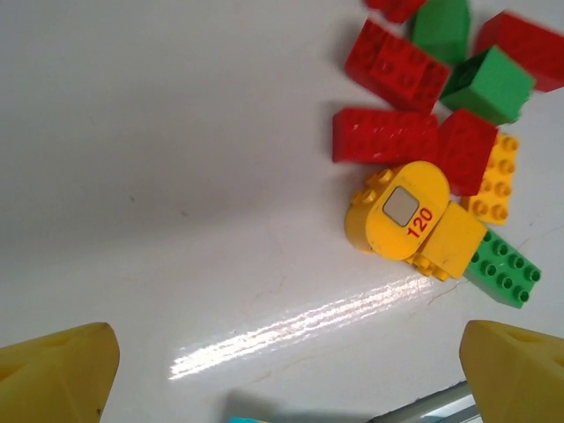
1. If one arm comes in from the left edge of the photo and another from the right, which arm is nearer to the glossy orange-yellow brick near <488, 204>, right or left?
Right
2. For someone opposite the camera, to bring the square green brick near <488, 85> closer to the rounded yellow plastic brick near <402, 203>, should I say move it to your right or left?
Right
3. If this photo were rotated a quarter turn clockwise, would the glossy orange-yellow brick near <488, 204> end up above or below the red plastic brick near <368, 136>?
Below
